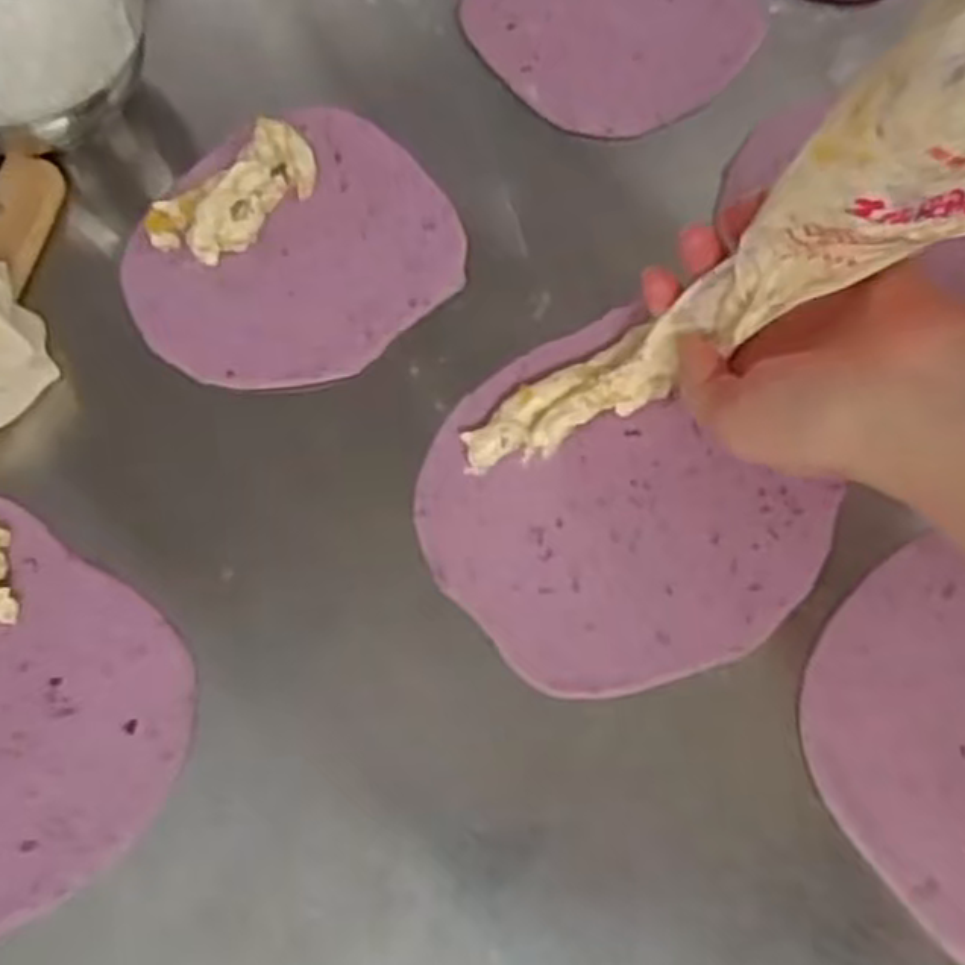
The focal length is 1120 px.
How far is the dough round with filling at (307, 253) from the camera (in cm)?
48.8
